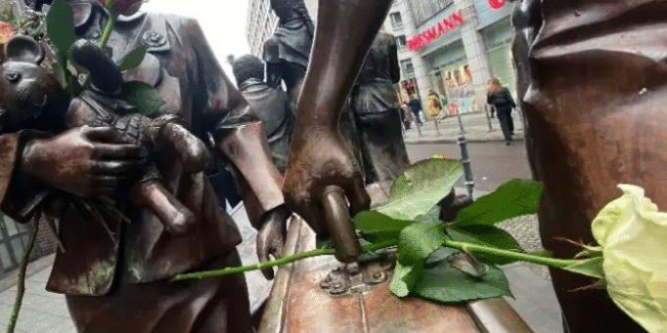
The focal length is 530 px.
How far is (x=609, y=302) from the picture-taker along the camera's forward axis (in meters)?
0.89

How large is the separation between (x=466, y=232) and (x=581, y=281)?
0.21 meters

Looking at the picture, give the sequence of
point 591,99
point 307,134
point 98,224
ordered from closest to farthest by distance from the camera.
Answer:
point 591,99, point 307,134, point 98,224

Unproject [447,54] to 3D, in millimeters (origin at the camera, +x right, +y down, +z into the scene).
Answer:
(4605, -4618, 22420)

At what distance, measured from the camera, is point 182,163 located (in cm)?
130

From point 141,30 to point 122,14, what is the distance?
0.25m

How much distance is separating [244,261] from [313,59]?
1662 millimetres

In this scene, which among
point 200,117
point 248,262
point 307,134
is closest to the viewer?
point 307,134

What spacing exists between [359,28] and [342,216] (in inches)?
15.8

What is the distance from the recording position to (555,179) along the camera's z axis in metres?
0.94

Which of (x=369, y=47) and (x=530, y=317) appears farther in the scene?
(x=530, y=317)

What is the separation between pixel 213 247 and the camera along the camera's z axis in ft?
5.02

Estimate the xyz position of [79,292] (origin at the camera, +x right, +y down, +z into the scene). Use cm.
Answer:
(-72, 36, 144)

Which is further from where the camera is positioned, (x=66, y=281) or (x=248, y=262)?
(x=248, y=262)

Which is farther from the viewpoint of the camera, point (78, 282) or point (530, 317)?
point (530, 317)

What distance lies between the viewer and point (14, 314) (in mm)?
1349

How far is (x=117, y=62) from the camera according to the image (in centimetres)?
145

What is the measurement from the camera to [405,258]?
0.92 metres

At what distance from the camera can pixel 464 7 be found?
1912cm

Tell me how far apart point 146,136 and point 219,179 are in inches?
49.6

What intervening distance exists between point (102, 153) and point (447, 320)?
2.72ft

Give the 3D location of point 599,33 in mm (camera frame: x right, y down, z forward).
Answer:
(405, -205, 866)

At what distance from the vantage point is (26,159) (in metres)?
1.22
